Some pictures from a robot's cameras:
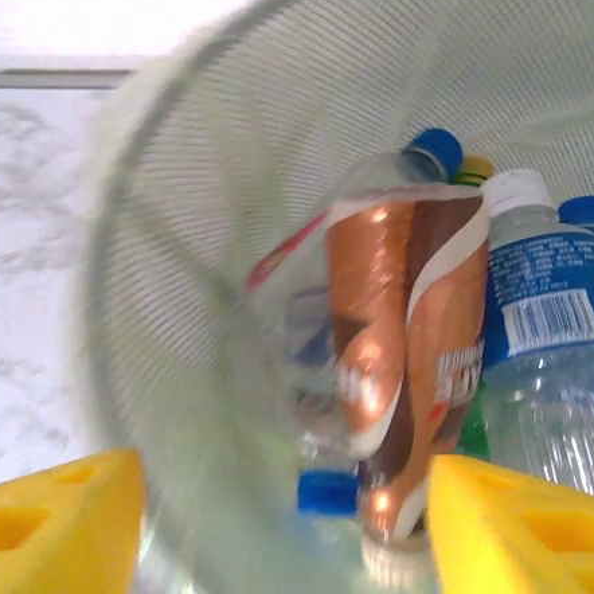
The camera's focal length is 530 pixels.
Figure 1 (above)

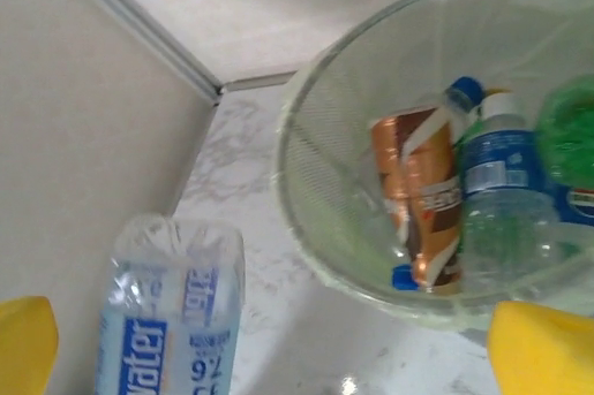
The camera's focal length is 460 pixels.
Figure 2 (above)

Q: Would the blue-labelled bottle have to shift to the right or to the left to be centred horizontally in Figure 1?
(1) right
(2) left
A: 2
